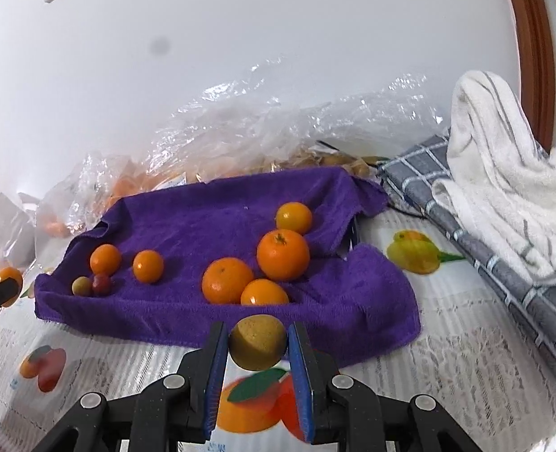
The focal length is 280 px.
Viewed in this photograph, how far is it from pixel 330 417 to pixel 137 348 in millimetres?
185

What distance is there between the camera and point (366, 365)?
0.497 ft

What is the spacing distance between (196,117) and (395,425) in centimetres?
42.0

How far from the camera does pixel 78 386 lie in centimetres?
15.8

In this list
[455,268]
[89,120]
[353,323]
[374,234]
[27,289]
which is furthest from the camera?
[89,120]

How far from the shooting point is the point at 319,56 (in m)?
0.35

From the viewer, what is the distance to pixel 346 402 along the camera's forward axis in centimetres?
6.5

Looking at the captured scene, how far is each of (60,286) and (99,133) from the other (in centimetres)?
33.4

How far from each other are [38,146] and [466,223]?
774 millimetres

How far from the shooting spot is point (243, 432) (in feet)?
0.42

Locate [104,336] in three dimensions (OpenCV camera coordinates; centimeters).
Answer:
(-15.8, 9.7, 20.2)

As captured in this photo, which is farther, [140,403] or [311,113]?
[311,113]

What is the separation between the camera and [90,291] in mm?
243

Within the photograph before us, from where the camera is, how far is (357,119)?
0.955ft

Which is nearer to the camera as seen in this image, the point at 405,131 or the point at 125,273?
the point at 125,273

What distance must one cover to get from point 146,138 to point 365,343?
46.0 cm

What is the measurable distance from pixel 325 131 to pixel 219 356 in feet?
0.90

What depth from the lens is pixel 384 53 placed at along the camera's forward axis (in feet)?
1.10

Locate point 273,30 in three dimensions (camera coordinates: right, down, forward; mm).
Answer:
(0, -289, 334)

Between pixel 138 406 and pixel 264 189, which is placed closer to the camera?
pixel 138 406

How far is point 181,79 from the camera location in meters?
0.38

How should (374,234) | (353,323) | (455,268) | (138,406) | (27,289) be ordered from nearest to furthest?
(138,406), (353,323), (455,268), (374,234), (27,289)

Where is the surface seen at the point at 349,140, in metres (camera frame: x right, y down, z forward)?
(0.092, -0.111, 0.338)
